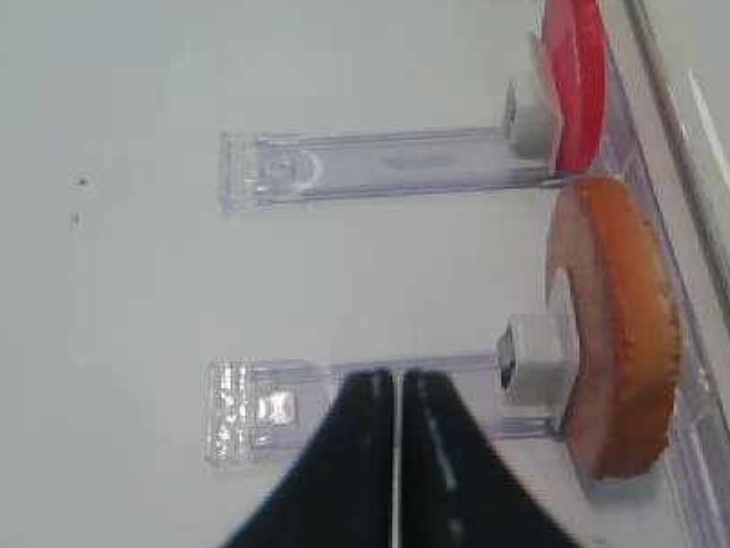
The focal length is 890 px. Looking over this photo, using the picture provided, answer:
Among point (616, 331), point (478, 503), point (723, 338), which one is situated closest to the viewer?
point (478, 503)

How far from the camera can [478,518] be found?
0.081m

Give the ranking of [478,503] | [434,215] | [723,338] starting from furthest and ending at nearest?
[434,215] → [723,338] → [478,503]

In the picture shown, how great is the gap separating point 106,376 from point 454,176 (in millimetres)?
170

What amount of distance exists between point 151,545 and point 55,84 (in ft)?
0.795

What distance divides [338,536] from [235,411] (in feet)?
0.908

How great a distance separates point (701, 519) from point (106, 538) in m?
0.207

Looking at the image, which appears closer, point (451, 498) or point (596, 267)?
point (451, 498)

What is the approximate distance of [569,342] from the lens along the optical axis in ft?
0.964

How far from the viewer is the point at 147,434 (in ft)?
1.146

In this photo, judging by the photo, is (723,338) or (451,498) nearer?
(451,498)

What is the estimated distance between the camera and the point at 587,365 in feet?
0.934

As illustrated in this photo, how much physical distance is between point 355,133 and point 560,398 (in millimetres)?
172

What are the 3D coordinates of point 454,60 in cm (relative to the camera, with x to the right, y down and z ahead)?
(4.5, -10.7, 44.0)

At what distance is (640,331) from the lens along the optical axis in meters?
0.250

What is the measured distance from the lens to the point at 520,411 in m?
0.318

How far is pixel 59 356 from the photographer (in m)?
0.371

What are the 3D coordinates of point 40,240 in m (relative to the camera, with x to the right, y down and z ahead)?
(-0.144, -0.015, 0.402)

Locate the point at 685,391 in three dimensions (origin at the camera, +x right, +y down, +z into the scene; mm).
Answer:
(117, 43, 328)

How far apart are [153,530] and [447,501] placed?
10.57 inches

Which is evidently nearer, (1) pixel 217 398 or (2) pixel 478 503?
(2) pixel 478 503

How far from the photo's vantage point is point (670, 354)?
25.2 centimetres

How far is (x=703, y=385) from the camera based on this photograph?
0.328m
